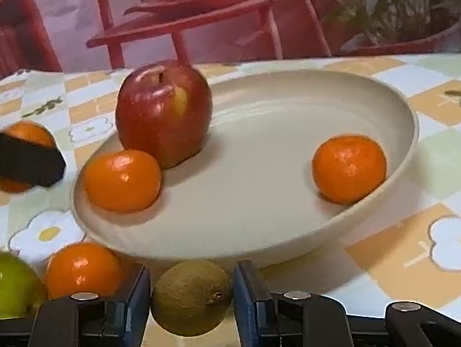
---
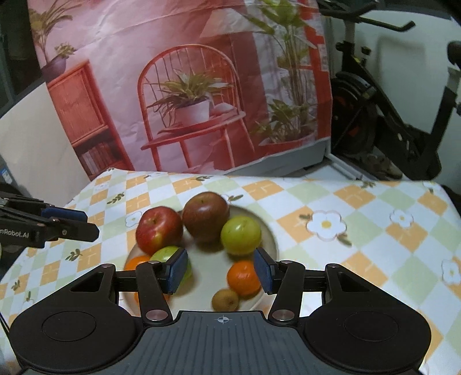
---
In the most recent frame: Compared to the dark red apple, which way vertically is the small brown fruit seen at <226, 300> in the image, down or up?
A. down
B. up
A
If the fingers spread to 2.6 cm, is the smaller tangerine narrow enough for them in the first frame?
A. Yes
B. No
B
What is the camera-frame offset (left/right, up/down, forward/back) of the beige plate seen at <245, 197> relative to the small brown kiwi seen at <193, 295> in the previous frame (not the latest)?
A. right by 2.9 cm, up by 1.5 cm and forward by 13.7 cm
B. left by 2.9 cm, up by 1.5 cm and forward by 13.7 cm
A
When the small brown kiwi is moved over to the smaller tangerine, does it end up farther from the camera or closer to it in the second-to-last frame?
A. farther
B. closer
A
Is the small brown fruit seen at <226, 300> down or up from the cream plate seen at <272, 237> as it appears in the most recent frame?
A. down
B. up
A
